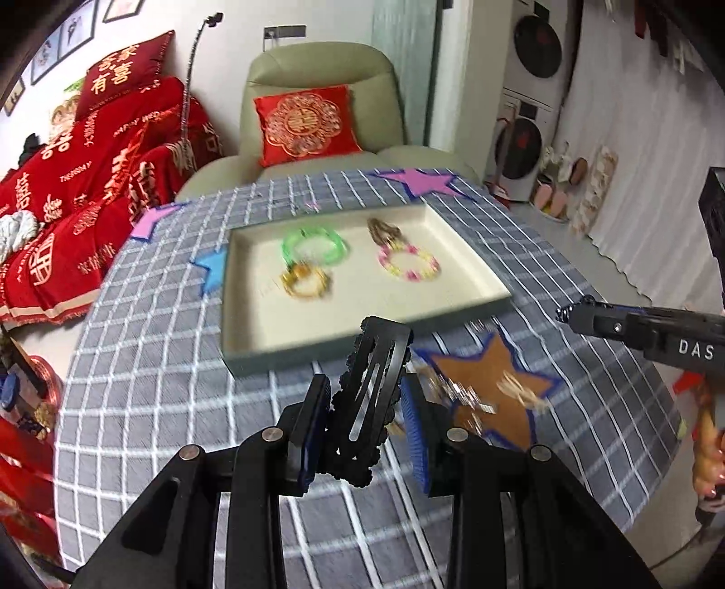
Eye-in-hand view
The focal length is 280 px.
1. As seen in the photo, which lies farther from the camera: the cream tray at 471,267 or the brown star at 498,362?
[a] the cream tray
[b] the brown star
a
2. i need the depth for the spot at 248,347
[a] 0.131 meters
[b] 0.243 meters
b
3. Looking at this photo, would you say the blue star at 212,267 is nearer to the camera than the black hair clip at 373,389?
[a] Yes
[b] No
b
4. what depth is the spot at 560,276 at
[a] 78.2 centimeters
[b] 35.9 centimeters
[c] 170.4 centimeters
b
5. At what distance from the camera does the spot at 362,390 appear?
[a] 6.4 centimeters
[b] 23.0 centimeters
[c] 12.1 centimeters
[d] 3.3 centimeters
c
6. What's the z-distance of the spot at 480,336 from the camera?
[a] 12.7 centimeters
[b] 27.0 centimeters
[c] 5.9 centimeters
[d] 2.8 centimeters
b
